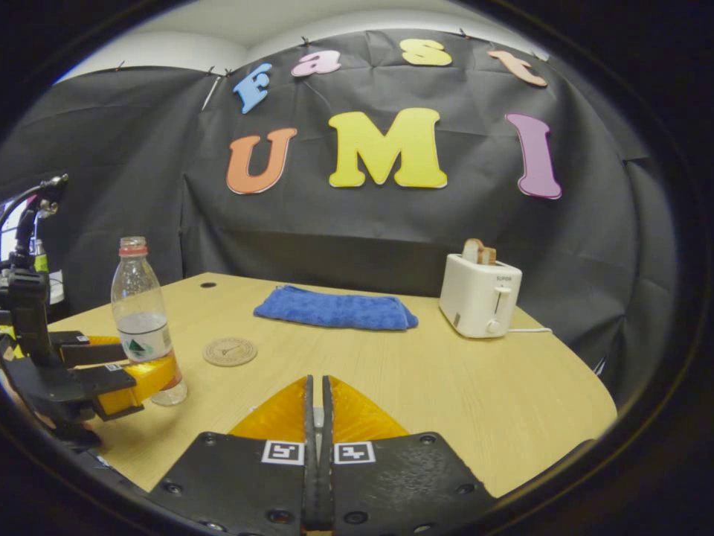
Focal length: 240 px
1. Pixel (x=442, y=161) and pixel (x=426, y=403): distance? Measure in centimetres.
64.6
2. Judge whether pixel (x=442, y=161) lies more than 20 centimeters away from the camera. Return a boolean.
true
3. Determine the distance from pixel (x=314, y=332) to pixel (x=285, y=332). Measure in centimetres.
5.8
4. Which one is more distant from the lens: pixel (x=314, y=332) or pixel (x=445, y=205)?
pixel (x=445, y=205)
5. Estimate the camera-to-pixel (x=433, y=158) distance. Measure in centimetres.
58.8
